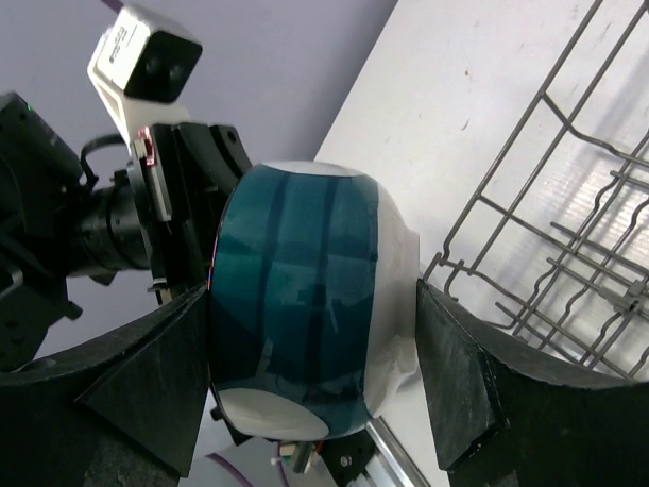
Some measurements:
In this picture, how far from the camera is the point at x=152, y=89? Answer: 23.0 cm
Is the point at x=547, y=188 less than 90 cm away from where the picture was taken? True or false? Answer: true
what is distance of the point at x=515, y=255 to the camera Answer: 37.9 cm
